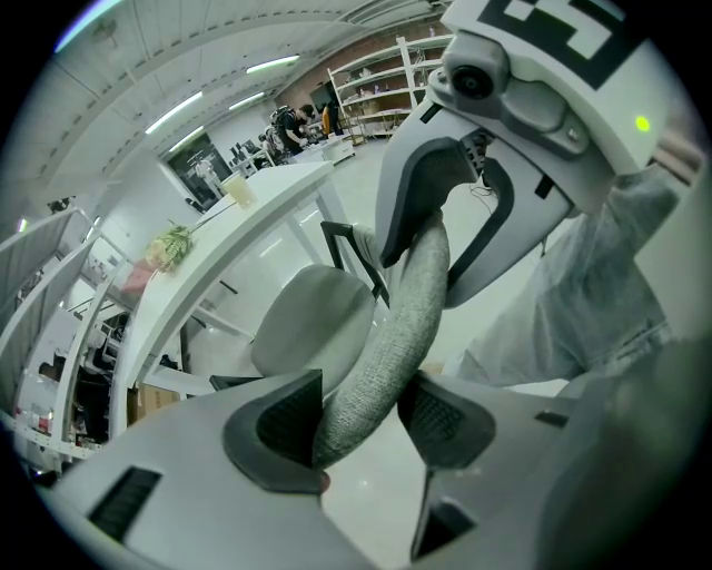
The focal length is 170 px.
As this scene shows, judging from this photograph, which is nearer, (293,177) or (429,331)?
(429,331)

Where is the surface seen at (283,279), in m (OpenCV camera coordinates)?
(-0.618, -0.043, 1.332)

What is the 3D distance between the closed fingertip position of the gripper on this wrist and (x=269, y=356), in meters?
0.488

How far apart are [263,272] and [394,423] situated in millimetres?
1559

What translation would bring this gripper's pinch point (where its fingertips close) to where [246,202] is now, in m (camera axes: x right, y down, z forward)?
(-0.289, -0.265, 0.245)

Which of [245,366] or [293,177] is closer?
[293,177]

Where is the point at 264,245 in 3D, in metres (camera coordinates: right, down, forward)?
(-1.061, -0.453, 1.747)

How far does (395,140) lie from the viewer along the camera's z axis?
0.086 metres

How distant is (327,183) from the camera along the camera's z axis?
16.01 inches

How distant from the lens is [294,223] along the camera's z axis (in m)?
0.899

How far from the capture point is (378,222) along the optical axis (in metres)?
0.118

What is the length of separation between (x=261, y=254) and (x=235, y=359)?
1091 mm

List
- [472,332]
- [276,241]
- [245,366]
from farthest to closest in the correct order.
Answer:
[276,241] → [245,366] → [472,332]

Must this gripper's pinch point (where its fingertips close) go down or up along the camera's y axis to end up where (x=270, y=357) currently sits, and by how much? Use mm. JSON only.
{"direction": "down", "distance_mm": 175}

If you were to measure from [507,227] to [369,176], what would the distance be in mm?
2404

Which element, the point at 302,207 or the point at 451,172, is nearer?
the point at 451,172

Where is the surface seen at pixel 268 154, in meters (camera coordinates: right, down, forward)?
(-2.378, -3.526, 3.518)

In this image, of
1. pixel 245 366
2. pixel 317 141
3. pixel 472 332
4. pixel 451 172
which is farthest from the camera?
pixel 317 141

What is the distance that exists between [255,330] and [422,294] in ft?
4.397

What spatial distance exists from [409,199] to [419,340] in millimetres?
89

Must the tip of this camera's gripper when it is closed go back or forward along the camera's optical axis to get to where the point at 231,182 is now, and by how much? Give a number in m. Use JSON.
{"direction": "forward", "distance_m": 0.200}

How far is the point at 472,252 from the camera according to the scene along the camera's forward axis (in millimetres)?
87

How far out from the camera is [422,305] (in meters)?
0.100

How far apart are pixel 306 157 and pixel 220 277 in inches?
114.24

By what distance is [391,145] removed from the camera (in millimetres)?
90

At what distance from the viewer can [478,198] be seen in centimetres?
124.4

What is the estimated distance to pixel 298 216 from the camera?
1867 millimetres
